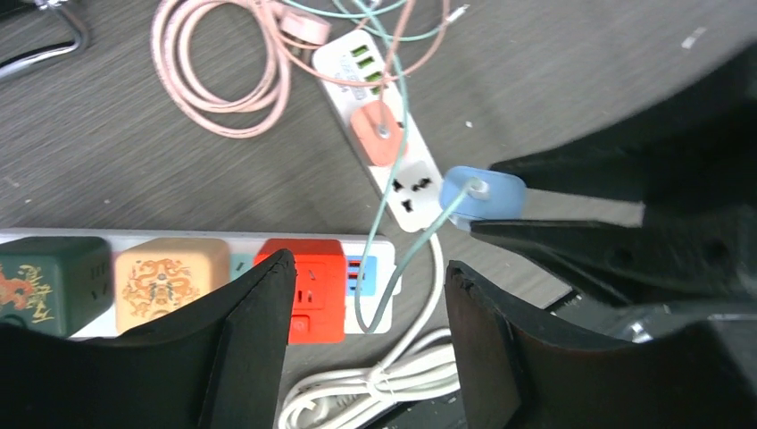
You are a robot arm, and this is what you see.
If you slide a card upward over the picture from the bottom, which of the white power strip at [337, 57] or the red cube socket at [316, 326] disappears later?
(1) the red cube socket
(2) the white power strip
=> 2
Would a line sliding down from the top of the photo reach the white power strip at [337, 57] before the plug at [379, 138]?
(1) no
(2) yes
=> 2
